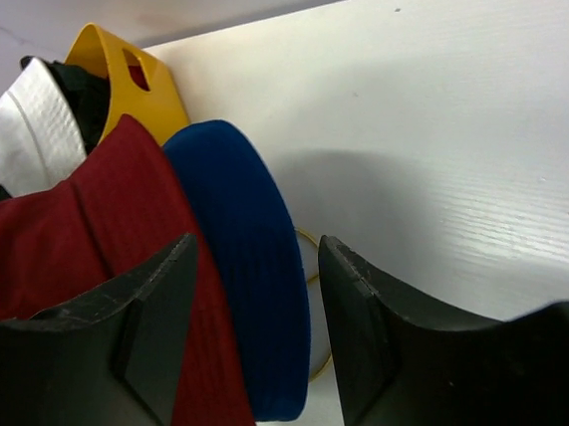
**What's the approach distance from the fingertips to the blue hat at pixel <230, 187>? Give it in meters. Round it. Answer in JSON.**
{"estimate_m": 0.06}

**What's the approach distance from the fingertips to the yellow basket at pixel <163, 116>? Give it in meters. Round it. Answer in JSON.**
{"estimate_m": 0.28}

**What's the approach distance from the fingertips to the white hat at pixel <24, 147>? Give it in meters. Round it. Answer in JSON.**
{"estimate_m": 0.23}

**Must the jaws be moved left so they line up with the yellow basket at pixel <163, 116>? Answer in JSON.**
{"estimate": true}

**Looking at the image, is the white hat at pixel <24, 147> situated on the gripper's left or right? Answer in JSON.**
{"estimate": "left"}

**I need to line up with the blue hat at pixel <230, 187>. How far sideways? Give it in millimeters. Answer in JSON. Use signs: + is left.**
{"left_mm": 12}

